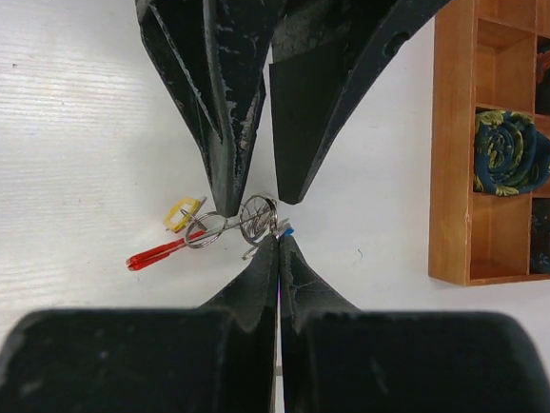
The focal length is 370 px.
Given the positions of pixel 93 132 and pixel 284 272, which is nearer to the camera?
pixel 284 272

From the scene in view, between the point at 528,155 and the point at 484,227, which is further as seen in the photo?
the point at 484,227

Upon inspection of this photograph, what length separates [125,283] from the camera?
0.926 ft

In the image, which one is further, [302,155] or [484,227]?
[484,227]

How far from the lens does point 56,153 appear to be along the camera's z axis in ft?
0.860

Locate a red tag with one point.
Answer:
(156, 254)

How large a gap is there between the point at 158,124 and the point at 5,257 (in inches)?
5.46

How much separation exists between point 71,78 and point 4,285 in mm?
150

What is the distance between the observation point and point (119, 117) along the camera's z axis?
27.5 cm

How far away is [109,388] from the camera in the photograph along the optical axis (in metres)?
0.030

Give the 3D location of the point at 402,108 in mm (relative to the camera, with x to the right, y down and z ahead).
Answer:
(127, -99, 366)

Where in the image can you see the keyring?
(256,216)

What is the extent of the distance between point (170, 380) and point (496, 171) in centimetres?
40.7

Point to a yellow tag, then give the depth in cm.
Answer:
[182, 216], 28.8 cm

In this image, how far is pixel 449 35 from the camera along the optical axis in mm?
360

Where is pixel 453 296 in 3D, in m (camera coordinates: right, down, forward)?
(0.195, 0.098, 0.401)

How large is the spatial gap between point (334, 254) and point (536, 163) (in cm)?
22.1

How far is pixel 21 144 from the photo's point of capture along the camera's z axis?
0.835ft

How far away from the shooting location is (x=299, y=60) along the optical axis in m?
0.133

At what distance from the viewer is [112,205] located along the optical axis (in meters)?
0.277
